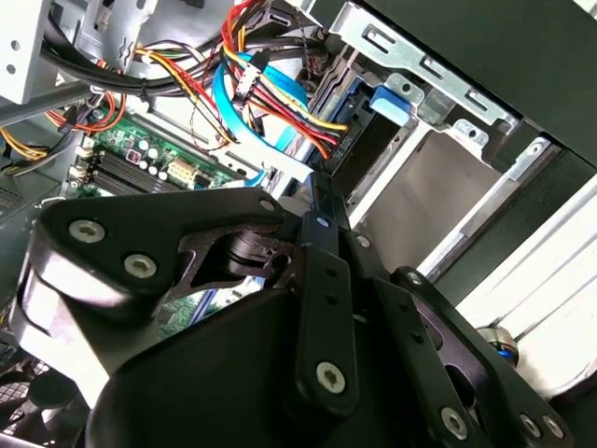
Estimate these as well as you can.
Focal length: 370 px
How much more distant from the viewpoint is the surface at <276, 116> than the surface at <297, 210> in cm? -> 2.8 cm more distance.
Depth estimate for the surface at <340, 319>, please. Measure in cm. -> About 8.0 cm.
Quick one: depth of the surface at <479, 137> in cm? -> Its depth is about 15.9 cm.
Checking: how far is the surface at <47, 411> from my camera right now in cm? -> It's 31.0 cm away.
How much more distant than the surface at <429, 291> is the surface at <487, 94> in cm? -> Just about 2.4 cm.
